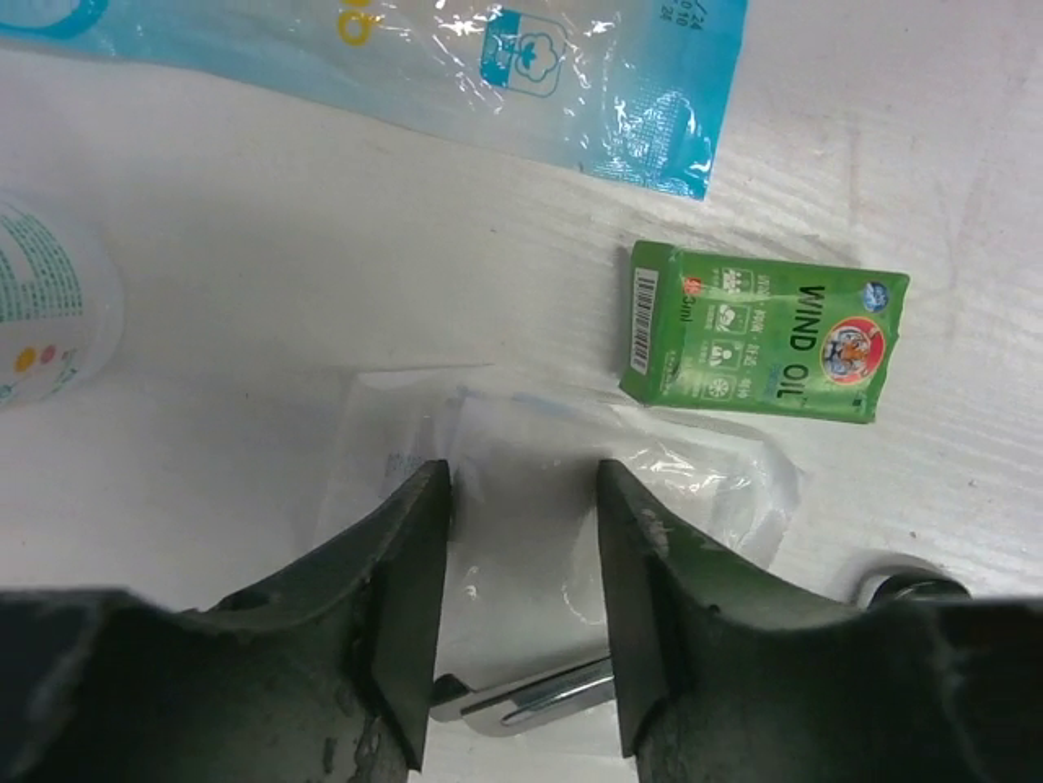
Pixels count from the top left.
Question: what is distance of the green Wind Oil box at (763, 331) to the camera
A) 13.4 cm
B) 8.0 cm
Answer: A) 13.4 cm

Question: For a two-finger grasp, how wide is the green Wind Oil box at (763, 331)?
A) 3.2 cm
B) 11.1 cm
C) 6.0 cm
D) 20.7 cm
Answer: A) 3.2 cm

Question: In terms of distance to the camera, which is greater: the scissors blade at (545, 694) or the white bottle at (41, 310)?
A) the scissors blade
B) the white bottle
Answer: A) the scissors blade

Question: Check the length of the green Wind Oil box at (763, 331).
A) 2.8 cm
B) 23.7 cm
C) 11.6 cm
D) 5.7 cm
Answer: D) 5.7 cm

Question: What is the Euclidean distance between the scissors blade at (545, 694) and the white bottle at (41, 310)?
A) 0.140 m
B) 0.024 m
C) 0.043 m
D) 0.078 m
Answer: A) 0.140 m

